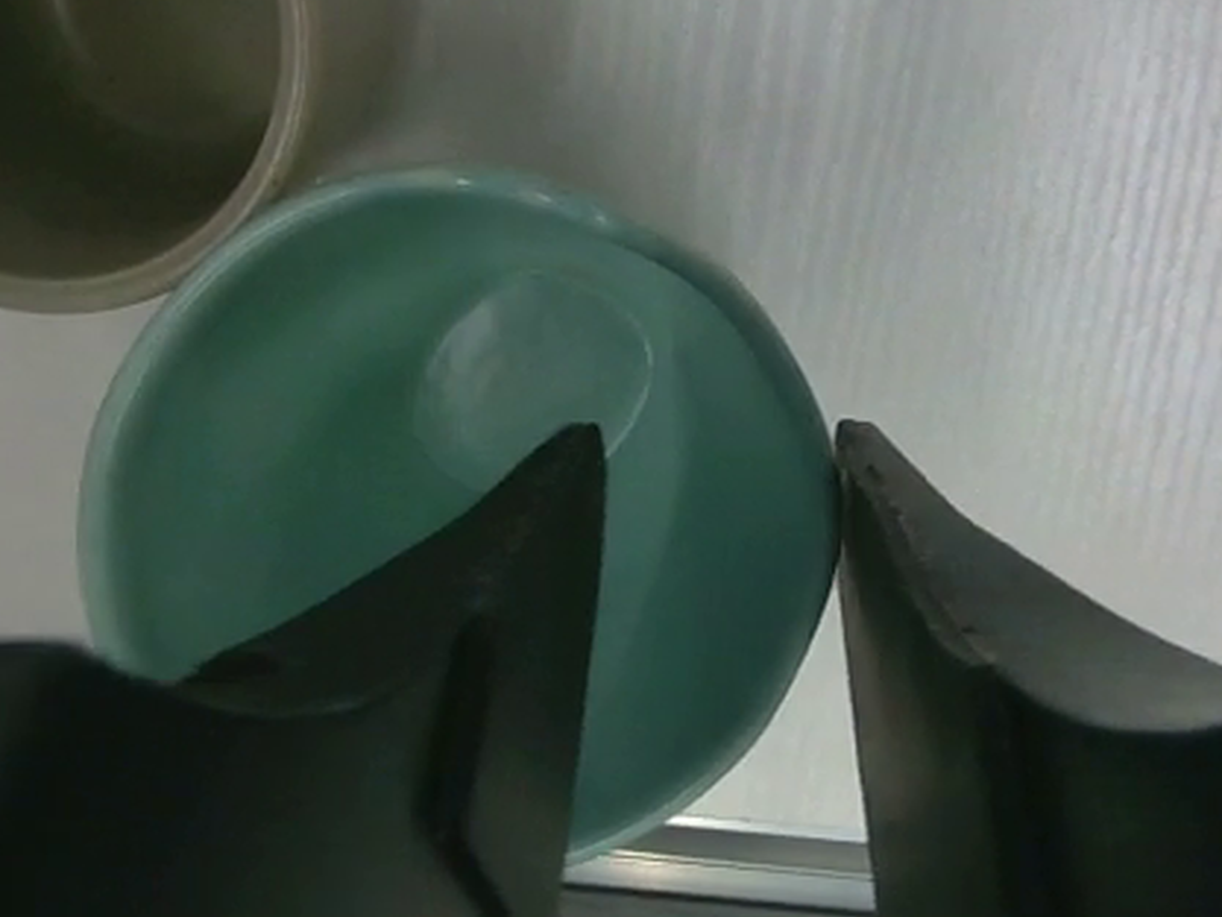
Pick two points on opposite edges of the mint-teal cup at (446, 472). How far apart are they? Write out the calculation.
True span ≈ 8.6 cm
Edges: (138, 343), (814, 627)
Span in the image = √((814 − 138)² + (627 − 343)²) = 733 px
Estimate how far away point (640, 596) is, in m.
0.165
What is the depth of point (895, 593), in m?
0.096
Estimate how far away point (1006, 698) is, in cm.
6.3
